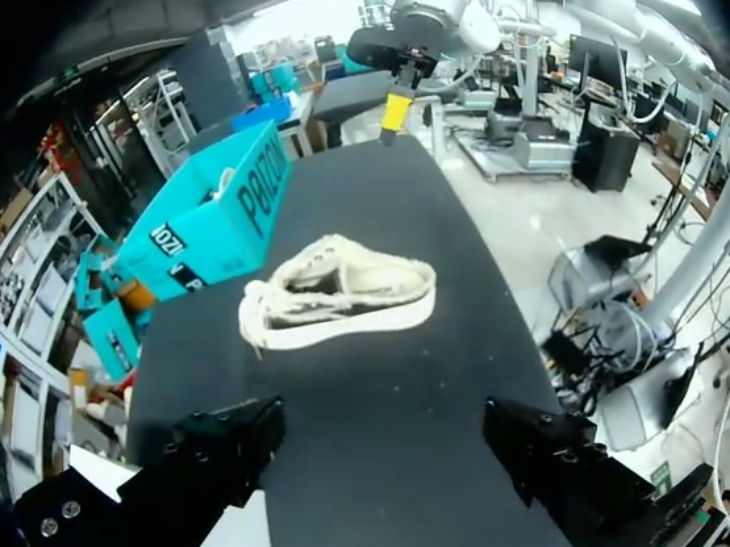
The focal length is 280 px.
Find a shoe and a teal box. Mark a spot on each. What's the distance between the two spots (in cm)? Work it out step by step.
Shoe: pixel (355, 276), depth ~ 35.4 cm
Teal box: pixel (197, 237), depth ~ 36.7 cm
Gap in the image plane ~ 27.3 cm
Depth gap = 36.7 - 35.4 = 1.3 cm
Distance = sqrt(gap in the image plane**2 + depth gap**2) = sqrt(27.3**2 + 1.3**2) = 27.3 cm
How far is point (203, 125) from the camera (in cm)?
116.5
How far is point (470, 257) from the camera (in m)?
0.397
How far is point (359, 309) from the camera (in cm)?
31.1
